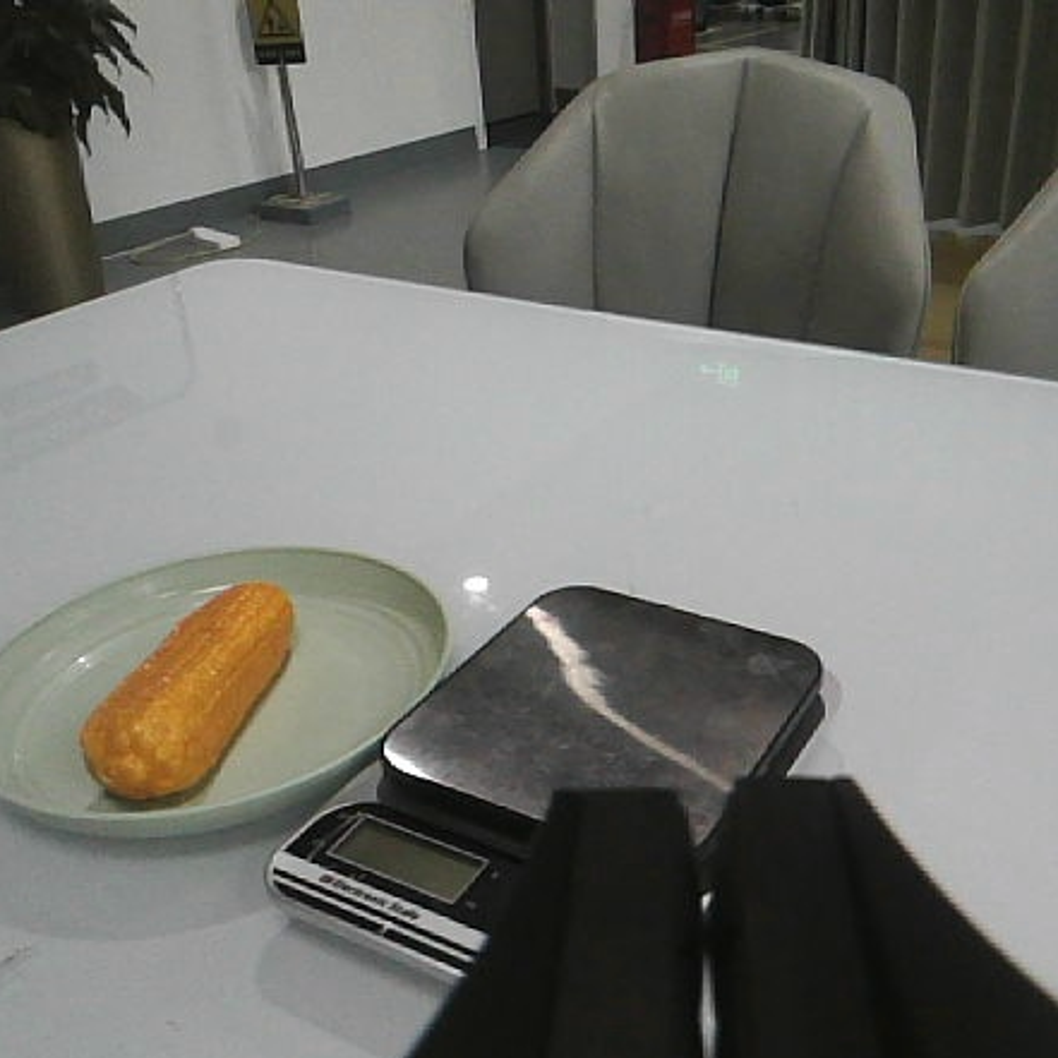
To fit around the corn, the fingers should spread 49 mm.
